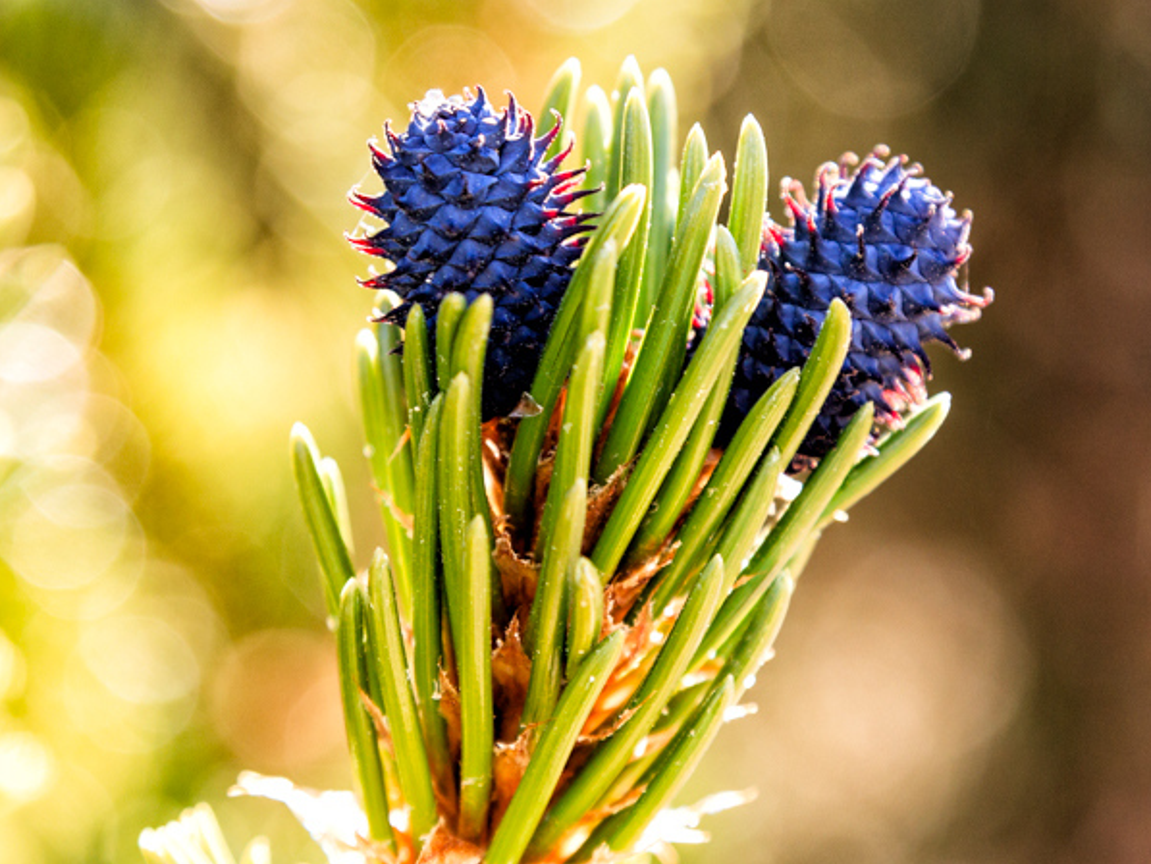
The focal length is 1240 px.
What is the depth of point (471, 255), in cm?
5.2
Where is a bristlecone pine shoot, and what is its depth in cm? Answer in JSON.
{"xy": [588, 483], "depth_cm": 5.7}
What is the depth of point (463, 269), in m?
0.05
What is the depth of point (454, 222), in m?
0.05
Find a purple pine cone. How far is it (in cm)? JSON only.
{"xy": [479, 228], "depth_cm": 5.1}
